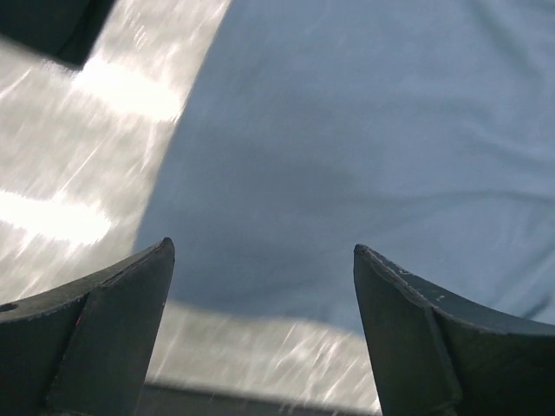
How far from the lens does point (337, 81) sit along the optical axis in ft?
0.987

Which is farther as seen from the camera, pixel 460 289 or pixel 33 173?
pixel 460 289

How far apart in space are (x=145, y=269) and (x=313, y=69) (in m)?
0.238

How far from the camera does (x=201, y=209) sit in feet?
0.915

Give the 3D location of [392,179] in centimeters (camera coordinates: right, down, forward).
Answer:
(11.5, -3.0, 33.4)

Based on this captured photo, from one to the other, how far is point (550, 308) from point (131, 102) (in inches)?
21.68

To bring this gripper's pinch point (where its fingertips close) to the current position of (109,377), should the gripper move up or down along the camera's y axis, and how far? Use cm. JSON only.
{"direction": "down", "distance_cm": 2.9}

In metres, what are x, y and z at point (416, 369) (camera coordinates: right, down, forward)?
(0.034, 0.039, 0.082)

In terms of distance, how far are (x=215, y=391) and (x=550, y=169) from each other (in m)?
0.453

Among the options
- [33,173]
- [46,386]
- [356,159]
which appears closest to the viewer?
[46,386]

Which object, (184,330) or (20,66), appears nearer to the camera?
(20,66)

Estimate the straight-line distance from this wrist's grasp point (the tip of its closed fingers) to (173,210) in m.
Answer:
0.145

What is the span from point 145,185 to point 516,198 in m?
0.406

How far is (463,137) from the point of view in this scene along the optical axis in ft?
1.166

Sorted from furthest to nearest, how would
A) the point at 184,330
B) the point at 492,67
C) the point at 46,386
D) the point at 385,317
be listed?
the point at 492,67
the point at 184,330
the point at 385,317
the point at 46,386

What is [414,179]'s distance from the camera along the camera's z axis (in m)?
0.343

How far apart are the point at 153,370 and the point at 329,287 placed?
0.565 feet

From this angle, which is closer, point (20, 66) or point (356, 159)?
point (20, 66)

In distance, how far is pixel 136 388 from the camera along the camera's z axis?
112 mm

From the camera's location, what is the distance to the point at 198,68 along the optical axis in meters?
0.262

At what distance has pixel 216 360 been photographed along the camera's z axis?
303 mm

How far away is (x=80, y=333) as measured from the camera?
0.262 ft

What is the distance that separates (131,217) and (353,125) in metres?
0.208

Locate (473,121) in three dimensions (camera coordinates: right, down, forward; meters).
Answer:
(0.210, -0.094, 0.357)

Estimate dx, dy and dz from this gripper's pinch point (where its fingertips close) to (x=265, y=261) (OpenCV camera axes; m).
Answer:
(-0.003, 0.028, 0.155)

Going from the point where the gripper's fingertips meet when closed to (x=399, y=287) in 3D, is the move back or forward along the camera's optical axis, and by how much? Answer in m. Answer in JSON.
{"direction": "back", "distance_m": 0.054}

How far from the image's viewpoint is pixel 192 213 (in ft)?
0.909
